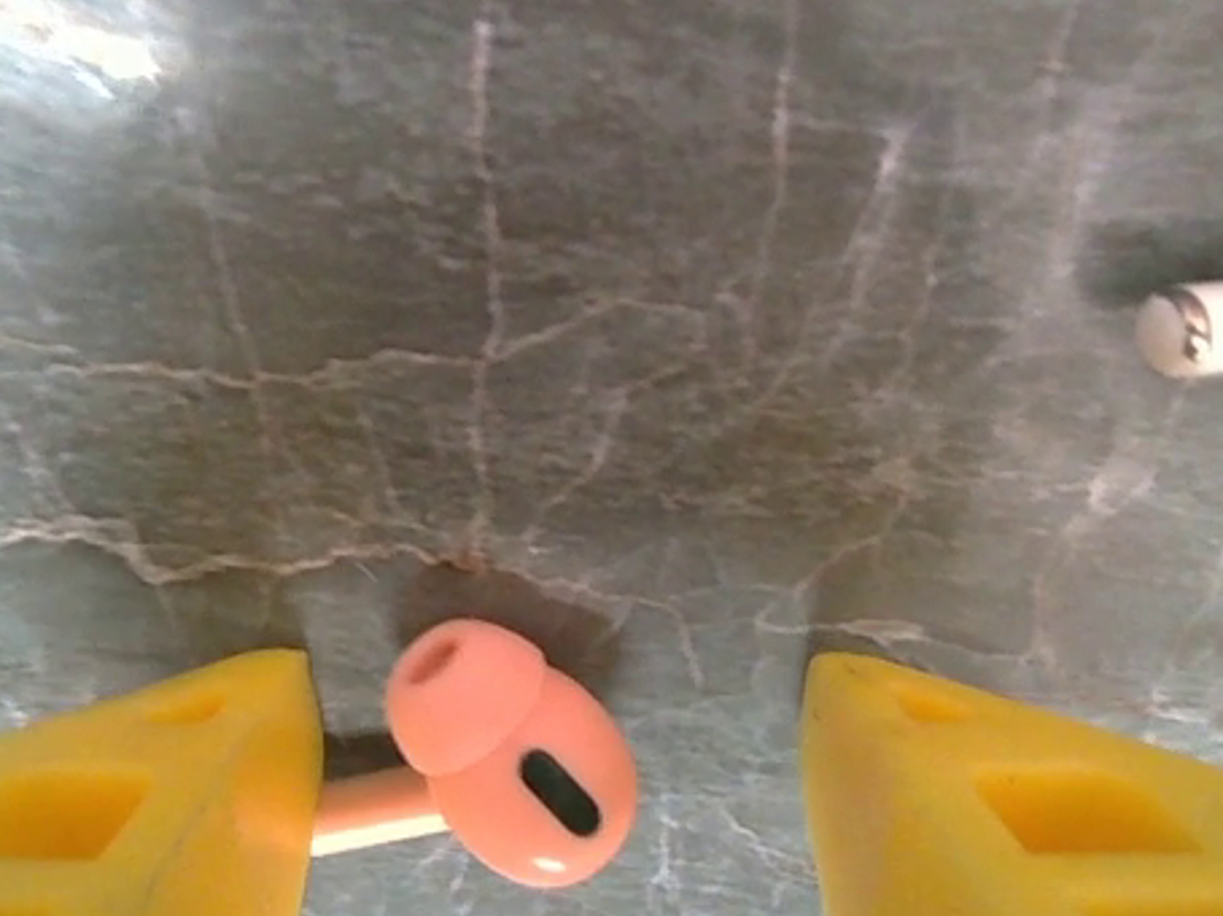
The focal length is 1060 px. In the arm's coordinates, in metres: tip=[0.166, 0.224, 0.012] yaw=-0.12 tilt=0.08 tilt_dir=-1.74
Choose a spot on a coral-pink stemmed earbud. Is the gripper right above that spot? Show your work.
Coral-pink stemmed earbud: at (510, 750)
Where the gripper would land: (564, 699)
Error right in the image ≈ -0.005 m
Error up in the image ≈ 0.004 m
Image right, in the arm's axes = (cos(yaw), sin(yaw)) = (cos(-0.12), sin(-0.12)) = (0.993, -0.120)
Image up, in the arm's axes = (-sin(yaw), cos(yaw)) = (0.120, 0.993)
Move = error right · image right + error up · image up = -0.005 · (0.993, -0.120) + 0.004 · (0.120, 0.993) = (-0.004, 0.005) m
New position = tip + move = (0.166, 0.224) + (-0.004, 0.005) = (0.162, 0.229) m
Length of the move = √((-0.004)² + 0.005²) = 0.006 m
Lined up (within 0.02 m)? 0.006 < 0.02, so yes
